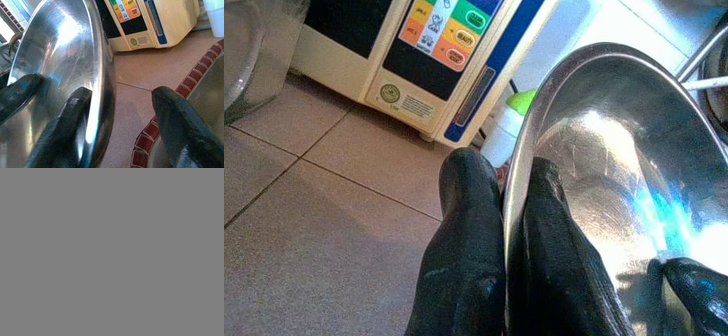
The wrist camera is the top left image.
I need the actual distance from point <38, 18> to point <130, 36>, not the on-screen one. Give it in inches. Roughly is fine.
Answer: About 9 in, straight-line.
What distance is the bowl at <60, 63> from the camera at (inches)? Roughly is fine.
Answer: I'd say 6 in.
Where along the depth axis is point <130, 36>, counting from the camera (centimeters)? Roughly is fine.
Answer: It's 33 cm away.
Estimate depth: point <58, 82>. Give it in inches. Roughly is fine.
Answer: 6 in, roughly.
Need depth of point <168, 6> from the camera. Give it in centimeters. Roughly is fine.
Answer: About 25 cm.
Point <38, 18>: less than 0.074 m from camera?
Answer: no
